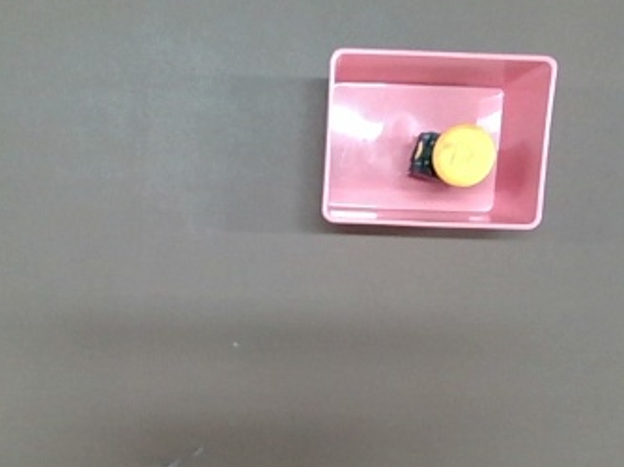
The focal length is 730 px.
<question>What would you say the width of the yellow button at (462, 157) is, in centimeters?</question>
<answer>approx. 3.9 centimeters</answer>
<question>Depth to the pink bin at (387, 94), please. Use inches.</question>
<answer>approx. 20.7 inches</answer>
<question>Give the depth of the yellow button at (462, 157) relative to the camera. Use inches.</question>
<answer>approx. 17.9 inches</answer>
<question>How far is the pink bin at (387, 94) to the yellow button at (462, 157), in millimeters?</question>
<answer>approx. 101 millimeters</answer>
